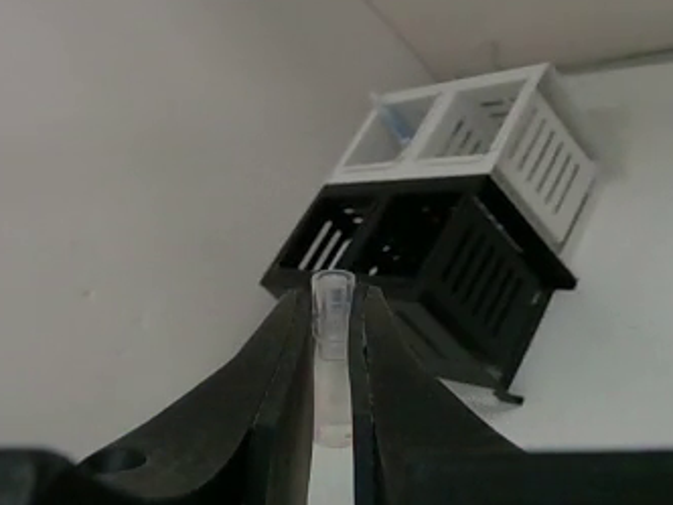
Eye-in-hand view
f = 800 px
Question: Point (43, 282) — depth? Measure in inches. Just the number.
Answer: 29.6

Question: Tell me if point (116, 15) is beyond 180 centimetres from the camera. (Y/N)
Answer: N

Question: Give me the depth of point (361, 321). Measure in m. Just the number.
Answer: 0.125

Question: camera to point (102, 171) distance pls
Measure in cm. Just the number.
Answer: 77.6

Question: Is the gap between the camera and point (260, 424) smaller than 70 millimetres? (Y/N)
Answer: N

